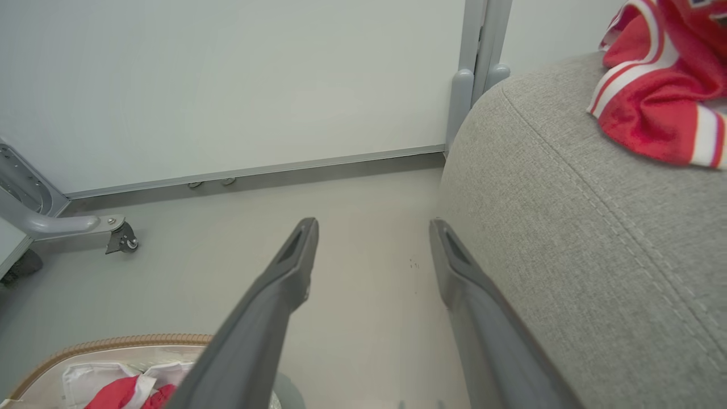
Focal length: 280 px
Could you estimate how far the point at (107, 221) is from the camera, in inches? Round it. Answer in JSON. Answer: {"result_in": 23}
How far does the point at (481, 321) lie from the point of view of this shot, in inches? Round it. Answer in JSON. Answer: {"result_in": 3}
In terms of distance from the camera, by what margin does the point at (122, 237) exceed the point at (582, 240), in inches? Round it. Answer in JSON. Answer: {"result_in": 17}
